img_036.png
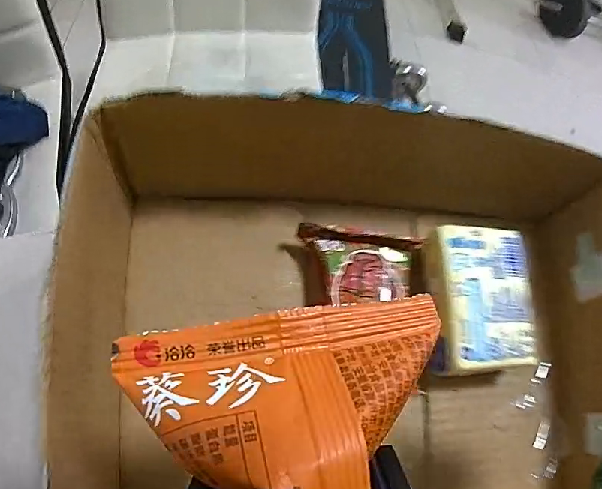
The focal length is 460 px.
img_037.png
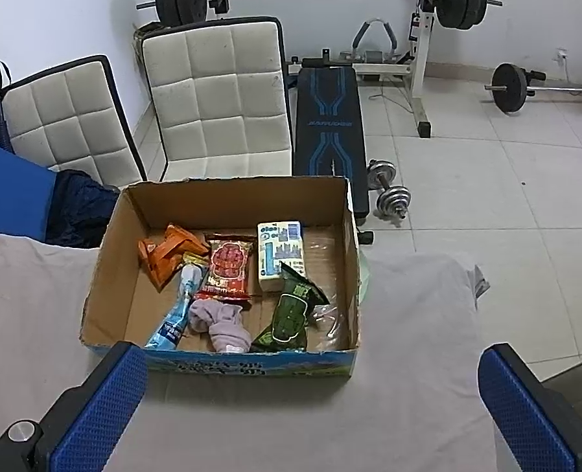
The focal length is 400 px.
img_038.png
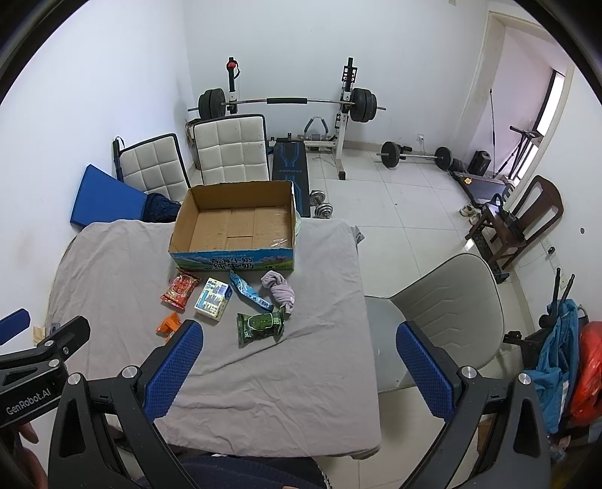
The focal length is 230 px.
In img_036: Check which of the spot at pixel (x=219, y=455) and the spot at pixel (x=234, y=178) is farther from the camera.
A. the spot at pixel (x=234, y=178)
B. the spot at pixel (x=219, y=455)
A
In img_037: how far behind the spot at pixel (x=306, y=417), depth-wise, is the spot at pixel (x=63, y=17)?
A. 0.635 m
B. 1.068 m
A
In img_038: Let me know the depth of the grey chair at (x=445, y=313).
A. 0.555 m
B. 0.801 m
A
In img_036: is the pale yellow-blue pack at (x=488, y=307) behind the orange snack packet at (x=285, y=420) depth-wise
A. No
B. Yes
B
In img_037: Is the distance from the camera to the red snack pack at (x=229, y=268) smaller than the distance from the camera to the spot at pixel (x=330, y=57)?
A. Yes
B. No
A
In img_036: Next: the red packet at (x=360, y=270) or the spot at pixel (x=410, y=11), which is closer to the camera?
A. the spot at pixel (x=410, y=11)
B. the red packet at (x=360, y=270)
B
